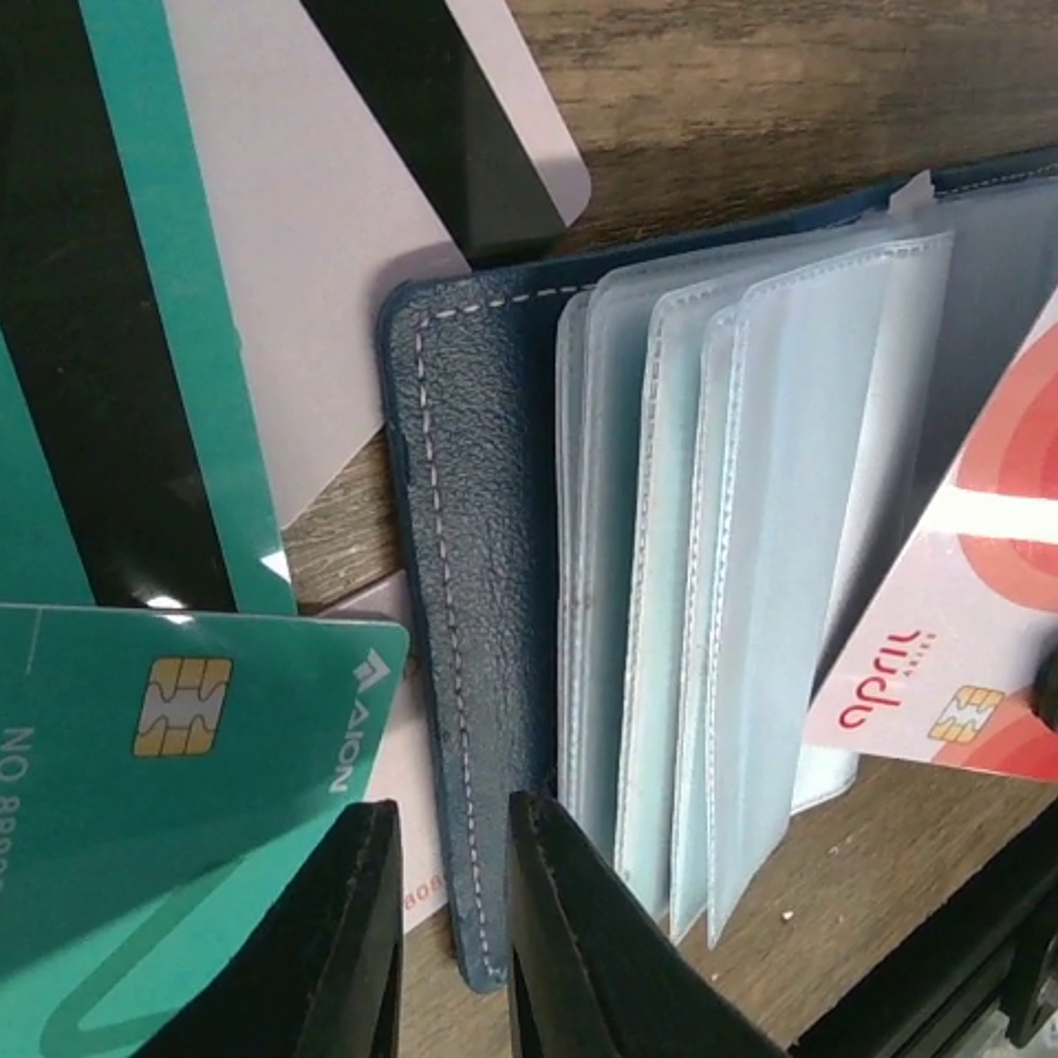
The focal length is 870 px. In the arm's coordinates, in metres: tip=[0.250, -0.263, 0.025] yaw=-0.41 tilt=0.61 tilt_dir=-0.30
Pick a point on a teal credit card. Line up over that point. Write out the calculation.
Teal credit card: at (84, 794)
Where the gripper would land: (379, 776)
Offset right in the picture ≈ -0.034 m
Offset up in the picture ≈ 0.013 m (measured parallel to the ground, though from here the point appears below the landing spot)
Picture right, in the arm's axes = (cos(yaw), sin(yaw)) = (cos(-0.41), sin(-0.41)) = (0.917, -0.399)
Picture up, in the arm's axes = (-sin(yaw), cos(yaw)) = (0.399, 0.917)
Move = offset right × picture right + offset up × picture up = -0.034 × (0.917, -0.399) + 0.013 × (0.399, 0.917) = (-0.026, 0.025) m
Target = tip + move = (0.250, -0.263) + (-0.026, 0.025) = (0.224, -0.238) m
Length of the move = √((-0.026)² + 0.025²) = 0.036 m
Lined up before the move (within 0.02 m)? 0.036 ≥ 0.02, so no
